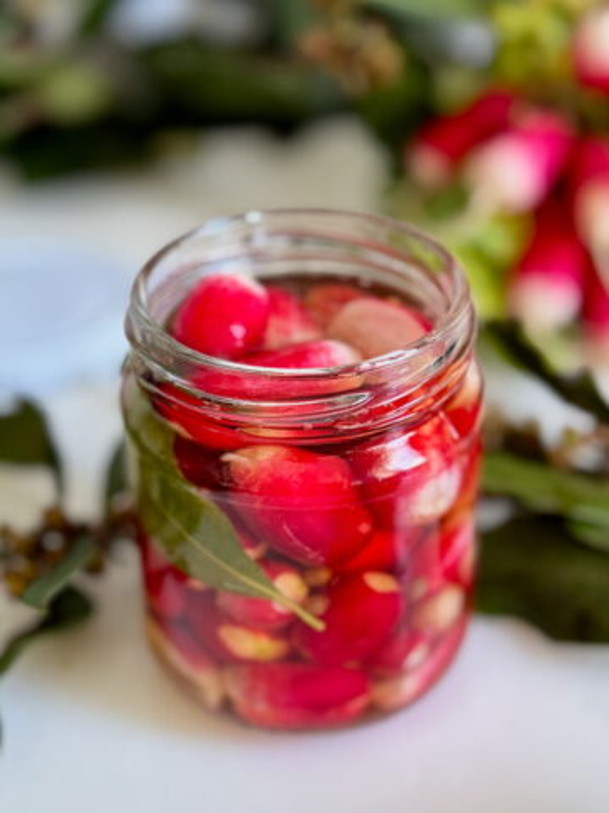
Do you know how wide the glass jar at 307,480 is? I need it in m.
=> 0.066
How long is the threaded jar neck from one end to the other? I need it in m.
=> 0.072
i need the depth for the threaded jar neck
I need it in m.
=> 0.390
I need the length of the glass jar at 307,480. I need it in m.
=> 0.099
